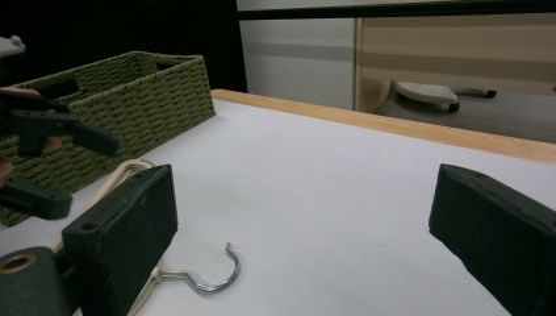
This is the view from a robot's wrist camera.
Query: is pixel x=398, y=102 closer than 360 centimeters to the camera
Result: yes
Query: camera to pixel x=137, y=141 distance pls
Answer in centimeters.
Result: 47.7 centimeters
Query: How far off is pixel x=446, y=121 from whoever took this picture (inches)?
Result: 64.5 inches
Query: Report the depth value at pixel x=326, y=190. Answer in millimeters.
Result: 363 millimeters
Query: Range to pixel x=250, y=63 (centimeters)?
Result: 181.6 centimeters
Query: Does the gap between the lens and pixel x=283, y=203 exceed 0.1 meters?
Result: yes
